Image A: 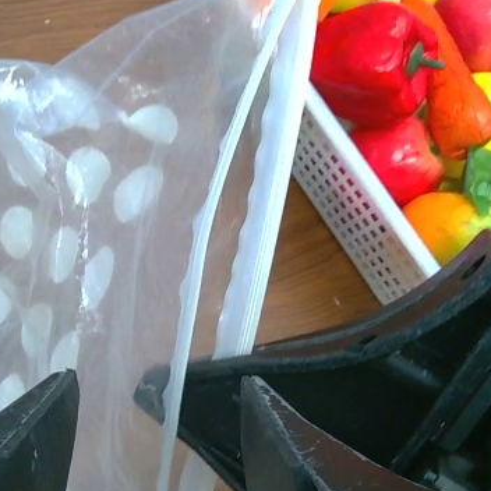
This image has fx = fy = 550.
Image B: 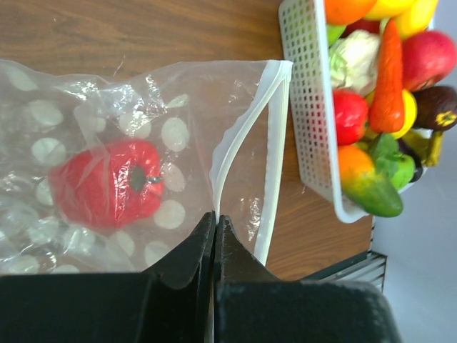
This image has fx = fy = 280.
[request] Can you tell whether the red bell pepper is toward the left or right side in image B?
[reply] left
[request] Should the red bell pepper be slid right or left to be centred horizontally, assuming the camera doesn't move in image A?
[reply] left
